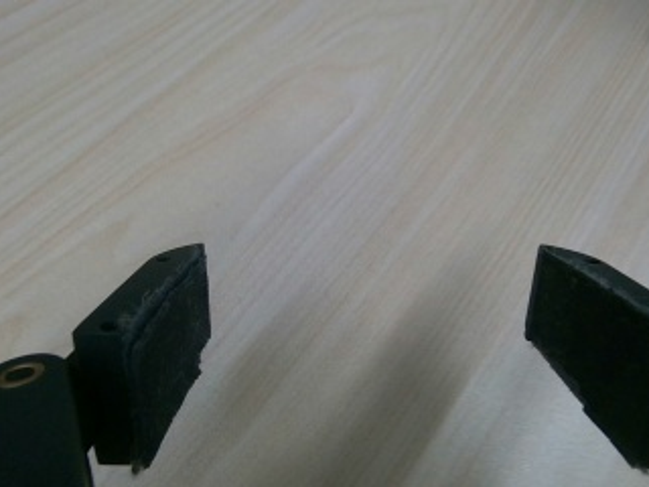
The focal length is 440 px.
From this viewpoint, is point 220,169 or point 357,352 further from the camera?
point 220,169

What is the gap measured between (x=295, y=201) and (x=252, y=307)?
0.123 feet

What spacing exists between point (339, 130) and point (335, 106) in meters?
0.01

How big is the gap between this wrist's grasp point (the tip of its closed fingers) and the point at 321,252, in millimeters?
27

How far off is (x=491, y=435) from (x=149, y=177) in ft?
0.43

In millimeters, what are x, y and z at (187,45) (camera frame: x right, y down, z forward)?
(-54, -77, 172)

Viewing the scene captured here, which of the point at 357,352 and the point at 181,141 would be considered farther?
the point at 181,141

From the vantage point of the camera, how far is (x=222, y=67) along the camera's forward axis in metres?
0.17

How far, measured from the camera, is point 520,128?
0.16 meters

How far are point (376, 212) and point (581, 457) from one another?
89 millimetres

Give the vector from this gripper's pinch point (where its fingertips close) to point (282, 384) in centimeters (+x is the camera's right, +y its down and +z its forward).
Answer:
(-2.3, 3.1, 0.7)

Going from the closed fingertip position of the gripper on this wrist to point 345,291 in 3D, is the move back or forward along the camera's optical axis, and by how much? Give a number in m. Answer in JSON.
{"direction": "forward", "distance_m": 0.019}

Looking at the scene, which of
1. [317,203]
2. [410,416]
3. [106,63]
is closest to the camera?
[410,416]

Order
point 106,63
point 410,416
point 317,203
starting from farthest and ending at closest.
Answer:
point 106,63
point 317,203
point 410,416

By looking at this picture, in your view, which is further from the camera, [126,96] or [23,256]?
[126,96]

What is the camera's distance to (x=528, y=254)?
0.14 metres

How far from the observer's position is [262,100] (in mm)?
162

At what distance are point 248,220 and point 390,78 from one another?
0.262ft

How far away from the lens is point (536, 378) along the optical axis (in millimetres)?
123

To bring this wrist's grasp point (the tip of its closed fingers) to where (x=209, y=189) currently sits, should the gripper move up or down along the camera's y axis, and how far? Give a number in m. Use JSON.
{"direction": "up", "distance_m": 0.025}

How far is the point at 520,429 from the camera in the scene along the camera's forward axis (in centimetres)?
11.7

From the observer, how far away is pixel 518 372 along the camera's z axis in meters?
0.12

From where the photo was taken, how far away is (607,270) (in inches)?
3.15

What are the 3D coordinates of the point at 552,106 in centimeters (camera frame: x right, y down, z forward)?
(8.7, -5.2, 16.6)

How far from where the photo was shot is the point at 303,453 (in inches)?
4.47

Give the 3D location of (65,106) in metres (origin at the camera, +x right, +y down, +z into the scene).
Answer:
(-0.092, -0.049, 0.158)

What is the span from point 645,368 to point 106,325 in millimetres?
83
